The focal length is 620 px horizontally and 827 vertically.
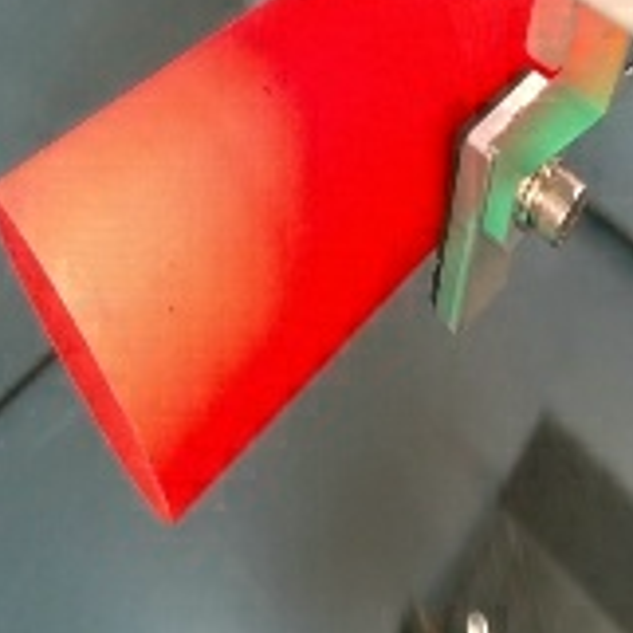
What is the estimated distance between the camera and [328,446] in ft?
1.017

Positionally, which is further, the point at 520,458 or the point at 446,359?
the point at 446,359

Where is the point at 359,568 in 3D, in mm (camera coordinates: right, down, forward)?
(20, 88, 284)

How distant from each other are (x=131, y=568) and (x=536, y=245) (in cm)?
25.5

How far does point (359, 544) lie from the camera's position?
0.947ft

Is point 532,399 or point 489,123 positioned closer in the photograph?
point 489,123

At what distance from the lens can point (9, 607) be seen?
28.4 cm

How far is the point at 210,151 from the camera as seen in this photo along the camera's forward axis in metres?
0.102

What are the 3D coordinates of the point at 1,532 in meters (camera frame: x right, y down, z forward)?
(-0.151, 0.078, 0.299)

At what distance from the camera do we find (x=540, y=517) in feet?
0.906

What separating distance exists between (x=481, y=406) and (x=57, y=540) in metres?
0.215

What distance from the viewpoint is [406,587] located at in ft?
0.916

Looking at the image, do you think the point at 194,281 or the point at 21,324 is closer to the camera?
the point at 194,281

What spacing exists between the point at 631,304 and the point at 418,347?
0.400 ft

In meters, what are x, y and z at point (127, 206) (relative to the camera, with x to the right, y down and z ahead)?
(-0.029, -0.013, 0.096)

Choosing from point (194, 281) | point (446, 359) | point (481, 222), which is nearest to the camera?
point (194, 281)

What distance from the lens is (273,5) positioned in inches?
4.79

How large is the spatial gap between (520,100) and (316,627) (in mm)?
214

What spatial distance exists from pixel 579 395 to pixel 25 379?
29.1 centimetres

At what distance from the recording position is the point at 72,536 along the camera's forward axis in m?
0.297

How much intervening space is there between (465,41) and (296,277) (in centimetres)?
5.2

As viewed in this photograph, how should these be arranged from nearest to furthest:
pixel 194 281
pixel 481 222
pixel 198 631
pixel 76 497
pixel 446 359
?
pixel 194 281 < pixel 481 222 < pixel 198 631 < pixel 76 497 < pixel 446 359

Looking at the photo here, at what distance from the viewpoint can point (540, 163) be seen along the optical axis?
0.353 feet
